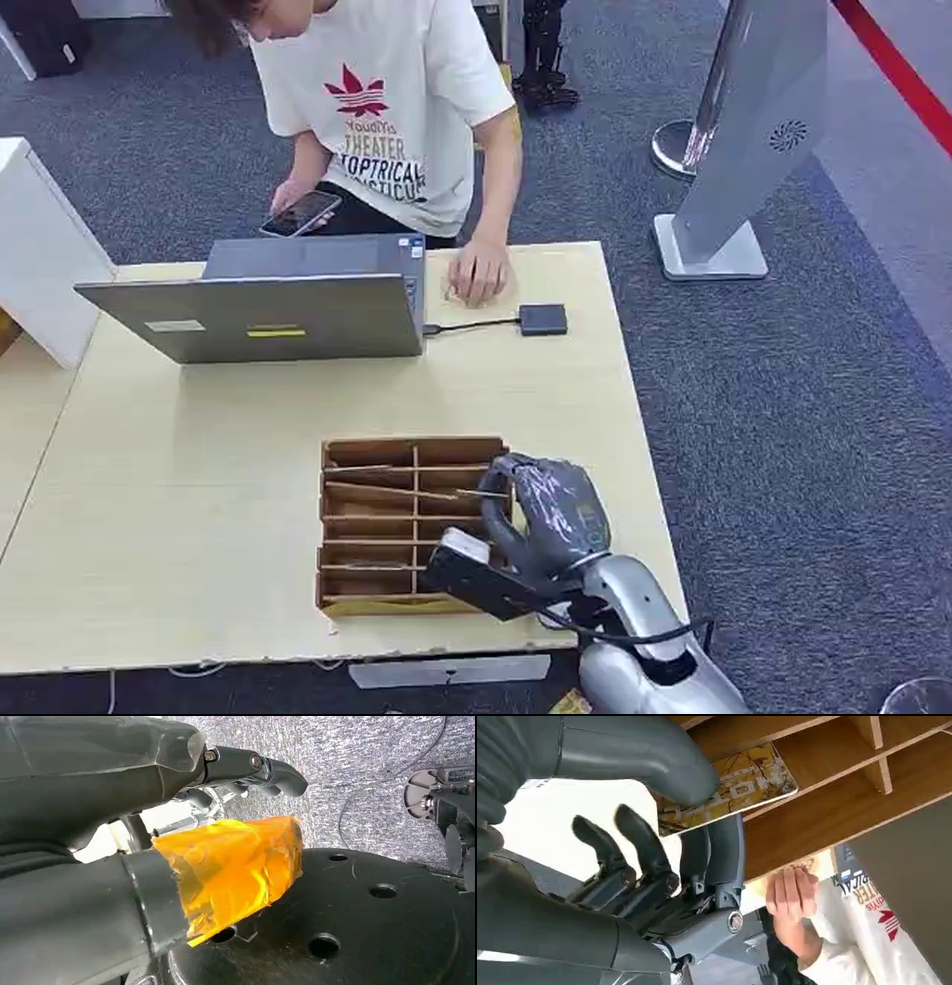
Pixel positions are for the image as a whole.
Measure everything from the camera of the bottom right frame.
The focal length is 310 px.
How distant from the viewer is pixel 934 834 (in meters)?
0.31

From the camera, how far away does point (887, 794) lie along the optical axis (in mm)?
159

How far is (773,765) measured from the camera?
4.98 inches

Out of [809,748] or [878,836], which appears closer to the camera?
[809,748]

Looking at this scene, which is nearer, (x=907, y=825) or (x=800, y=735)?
(x=800, y=735)

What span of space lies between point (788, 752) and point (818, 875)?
17.81 inches

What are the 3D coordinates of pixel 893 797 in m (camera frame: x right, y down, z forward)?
(0.092, -0.027, 0.158)

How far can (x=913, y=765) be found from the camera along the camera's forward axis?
160 millimetres

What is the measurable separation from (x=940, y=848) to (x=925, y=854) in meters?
0.01

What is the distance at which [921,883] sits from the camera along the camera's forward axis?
286 mm

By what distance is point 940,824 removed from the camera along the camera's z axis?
31.5 centimetres

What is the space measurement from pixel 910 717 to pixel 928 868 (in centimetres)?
20.4

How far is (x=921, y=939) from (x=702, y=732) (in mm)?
249

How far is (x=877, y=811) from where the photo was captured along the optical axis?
0.16 m

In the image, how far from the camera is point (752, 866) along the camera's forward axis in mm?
170

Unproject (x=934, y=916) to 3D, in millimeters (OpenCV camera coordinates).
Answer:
(191, 57, 263)
